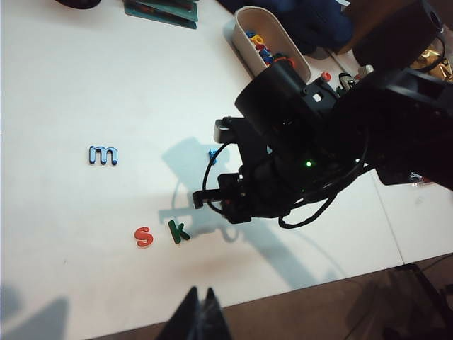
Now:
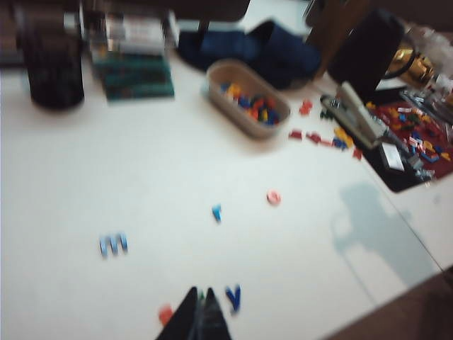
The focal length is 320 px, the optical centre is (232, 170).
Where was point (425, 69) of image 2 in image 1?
[444, 75]
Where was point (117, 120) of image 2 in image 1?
[132, 33]
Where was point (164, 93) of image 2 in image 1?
[186, 20]
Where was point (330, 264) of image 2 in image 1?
[307, 234]
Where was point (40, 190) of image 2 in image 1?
[37, 82]
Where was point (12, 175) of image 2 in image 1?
[10, 58]
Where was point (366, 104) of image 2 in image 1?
hidden
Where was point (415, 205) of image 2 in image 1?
[398, 201]
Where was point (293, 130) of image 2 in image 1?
hidden
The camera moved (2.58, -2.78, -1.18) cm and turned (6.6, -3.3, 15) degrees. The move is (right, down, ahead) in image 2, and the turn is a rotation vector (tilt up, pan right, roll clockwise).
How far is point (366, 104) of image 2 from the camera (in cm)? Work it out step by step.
Same point in image 1: hidden, so can't triangulate
Depth ≈ 83.4 cm
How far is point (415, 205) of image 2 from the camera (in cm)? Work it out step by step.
Same point in image 1: (398, 201)
Lens distortion: small
Corrected for the turn = (398, 201) rotated by (-6.6, 3.3, -15) degrees = (431, 191)
Parallax in x = 431 - 415 = 16 px
Pixels from centre = 431 - 232 = 199 px
Depth = (focal length × move right - pixels from centre × move ahead) / parallax = (320 × 2.58 - 199 × (-1.18)) / 16 = (825.6 - (-234.82)) / 16 = 1060.42 / 16 = 66.3 cm
